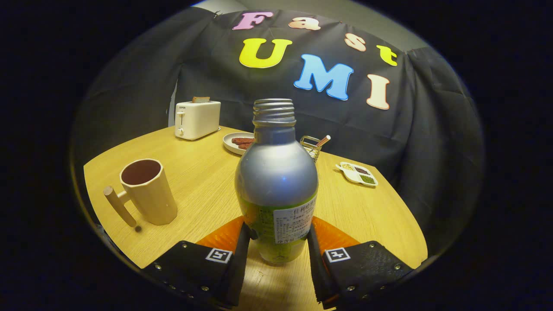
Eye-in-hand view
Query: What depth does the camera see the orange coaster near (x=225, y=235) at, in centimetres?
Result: ~9.7 centimetres.
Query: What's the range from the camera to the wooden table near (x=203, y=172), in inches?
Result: ~13.1 inches.
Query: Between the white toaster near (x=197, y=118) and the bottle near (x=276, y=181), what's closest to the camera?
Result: The bottle.
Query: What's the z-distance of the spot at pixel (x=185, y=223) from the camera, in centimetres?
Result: ~18.7 centimetres.
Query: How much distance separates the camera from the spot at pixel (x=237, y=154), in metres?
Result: ~0.463 metres.
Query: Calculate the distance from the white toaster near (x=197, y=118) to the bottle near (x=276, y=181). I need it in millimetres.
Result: ~576 millimetres.
